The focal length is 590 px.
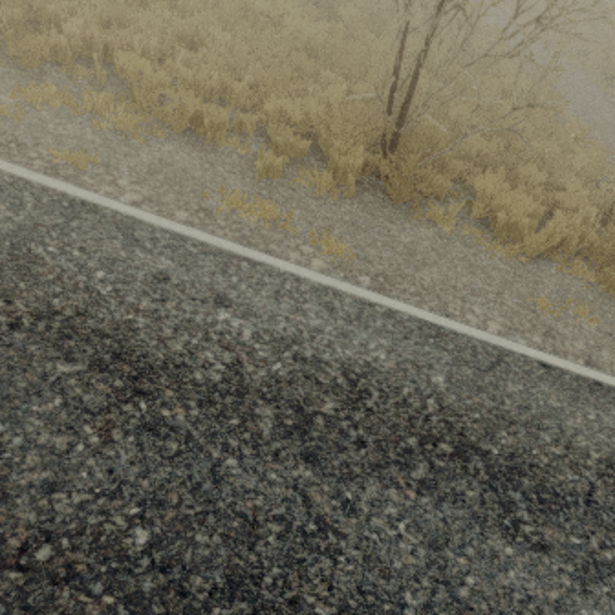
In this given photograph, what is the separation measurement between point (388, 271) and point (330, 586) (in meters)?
3.81

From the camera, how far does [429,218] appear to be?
7605mm

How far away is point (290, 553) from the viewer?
3.41 metres

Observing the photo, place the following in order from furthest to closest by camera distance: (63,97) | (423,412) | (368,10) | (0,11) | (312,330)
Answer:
(368,10)
(0,11)
(63,97)
(312,330)
(423,412)

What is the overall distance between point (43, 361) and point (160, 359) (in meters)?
0.77

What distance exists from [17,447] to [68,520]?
1.93 ft

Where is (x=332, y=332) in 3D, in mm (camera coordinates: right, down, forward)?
(228, 236, 5134)

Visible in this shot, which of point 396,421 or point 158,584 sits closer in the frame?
point 158,584

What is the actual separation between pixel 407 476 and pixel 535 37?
5466 millimetres

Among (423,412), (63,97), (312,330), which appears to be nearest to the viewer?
(423,412)

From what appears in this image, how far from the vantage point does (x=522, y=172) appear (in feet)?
29.4

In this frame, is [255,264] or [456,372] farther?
[255,264]

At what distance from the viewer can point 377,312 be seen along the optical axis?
558 centimetres

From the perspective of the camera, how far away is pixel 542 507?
4184mm

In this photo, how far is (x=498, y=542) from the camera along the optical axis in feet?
12.6

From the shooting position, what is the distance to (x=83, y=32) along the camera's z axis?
8.18 metres

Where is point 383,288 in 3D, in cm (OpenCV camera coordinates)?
(81, -18, 615)

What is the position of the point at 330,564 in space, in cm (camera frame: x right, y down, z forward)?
(14, 157, 342)

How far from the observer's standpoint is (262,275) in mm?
5523

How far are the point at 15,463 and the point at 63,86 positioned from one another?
5.34 m

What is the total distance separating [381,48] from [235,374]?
8.97 meters

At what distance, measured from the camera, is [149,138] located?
7.17m

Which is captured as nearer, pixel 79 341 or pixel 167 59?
pixel 79 341
